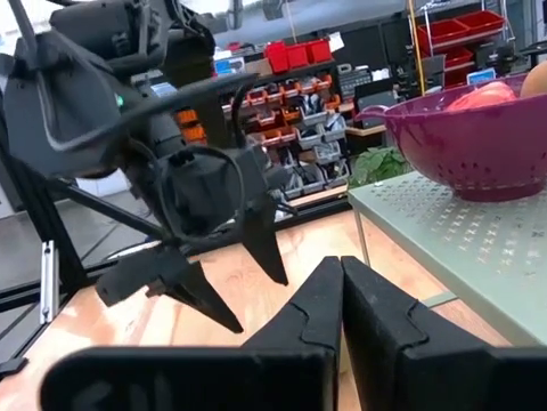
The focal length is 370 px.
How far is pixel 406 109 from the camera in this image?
0.30m

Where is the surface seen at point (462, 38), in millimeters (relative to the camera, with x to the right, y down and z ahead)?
(2213, -1959, 4153)

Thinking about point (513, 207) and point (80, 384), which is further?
point (513, 207)

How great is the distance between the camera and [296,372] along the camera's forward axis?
0.114 ft

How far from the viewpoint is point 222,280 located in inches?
23.72

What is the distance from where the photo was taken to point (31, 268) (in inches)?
120.13

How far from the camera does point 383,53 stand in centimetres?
446.8

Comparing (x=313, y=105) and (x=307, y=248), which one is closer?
(x=307, y=248)

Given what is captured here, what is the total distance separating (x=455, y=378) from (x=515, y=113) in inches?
7.75

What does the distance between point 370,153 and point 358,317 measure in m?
0.60

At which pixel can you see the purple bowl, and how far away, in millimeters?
[505, 136], 196 millimeters

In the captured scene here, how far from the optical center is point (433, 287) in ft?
1.39

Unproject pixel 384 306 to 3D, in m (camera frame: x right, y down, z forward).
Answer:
(0.022, 0.020, 0.071)

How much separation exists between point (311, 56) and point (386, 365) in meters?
2.34

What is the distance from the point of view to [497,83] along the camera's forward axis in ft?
0.73

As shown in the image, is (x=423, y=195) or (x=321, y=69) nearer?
(x=423, y=195)

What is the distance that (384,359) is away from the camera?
2.51 inches

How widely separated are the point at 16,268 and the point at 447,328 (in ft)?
12.33
